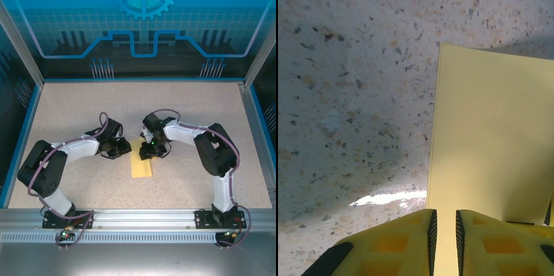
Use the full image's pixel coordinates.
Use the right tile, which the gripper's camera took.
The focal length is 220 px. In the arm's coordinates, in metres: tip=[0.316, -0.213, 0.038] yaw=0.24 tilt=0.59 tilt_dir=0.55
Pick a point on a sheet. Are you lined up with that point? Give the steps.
Sheet: pixel (501, 132)
Spot straight below the gripper: (417, 190)
Error right in the picture ~ 0.049 m
Error up in the picture ~ 0.025 m
Picture right, in the arm's axes = (cos(yaw), sin(yaw)) = (cos(0.24), sin(0.24)) = (0.971, 0.238)
Picture up, in the arm's axes = (-sin(yaw), cos(yaw)) = (-0.238, 0.971)
Move = error right * picture right + error up * picture up = 0.049 * (0.971, 0.238) + 0.025 * (-0.238, 0.971) = (0.042, 0.036) m
New position = tip + move = (0.316, -0.213) + (0.042, 0.036) = (0.358, -0.177) m
Length of the move = sqrt(0.042**2 + 0.036**2) = 0.055 m
Lined up (within 0.02 m)? 0.055 >= 0.02, so no
